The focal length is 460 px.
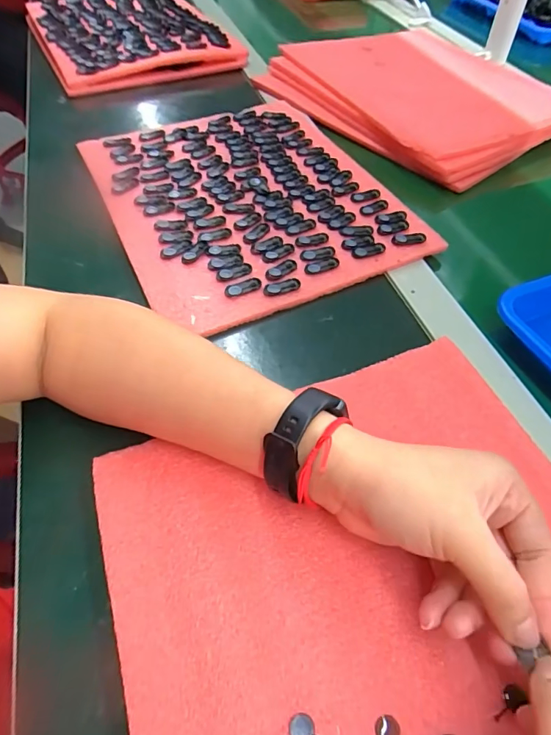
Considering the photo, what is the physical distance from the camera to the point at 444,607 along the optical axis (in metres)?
0.205

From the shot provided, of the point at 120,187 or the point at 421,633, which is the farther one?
the point at 120,187

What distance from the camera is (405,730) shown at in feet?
0.665

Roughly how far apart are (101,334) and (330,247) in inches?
8.90

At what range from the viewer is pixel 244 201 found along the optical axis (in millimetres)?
467

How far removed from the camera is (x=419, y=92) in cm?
57.4

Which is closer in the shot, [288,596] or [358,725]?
[358,725]

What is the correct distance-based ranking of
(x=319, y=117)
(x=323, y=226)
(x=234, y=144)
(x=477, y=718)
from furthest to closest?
(x=319, y=117), (x=234, y=144), (x=323, y=226), (x=477, y=718)

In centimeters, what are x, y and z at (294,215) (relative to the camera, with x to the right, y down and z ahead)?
(2.0, -14.8, 44.9)

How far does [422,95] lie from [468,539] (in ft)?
1.890

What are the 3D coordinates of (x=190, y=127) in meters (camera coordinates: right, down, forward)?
(-0.100, -0.288, 0.563)

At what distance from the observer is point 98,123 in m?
0.639

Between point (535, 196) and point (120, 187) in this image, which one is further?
point (535, 196)

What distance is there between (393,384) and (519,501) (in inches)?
5.02

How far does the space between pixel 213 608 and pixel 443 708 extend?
118 mm

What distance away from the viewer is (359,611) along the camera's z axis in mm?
234

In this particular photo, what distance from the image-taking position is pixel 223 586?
24.3 cm

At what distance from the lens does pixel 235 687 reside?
217 millimetres

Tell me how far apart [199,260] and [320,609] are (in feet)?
0.968

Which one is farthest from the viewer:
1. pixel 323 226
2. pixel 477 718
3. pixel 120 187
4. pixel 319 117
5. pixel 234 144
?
pixel 319 117

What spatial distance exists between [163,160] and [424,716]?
0.534 meters

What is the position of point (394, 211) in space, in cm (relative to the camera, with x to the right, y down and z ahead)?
(12.0, -15.5, 45.2)

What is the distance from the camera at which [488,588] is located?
0.613 feet
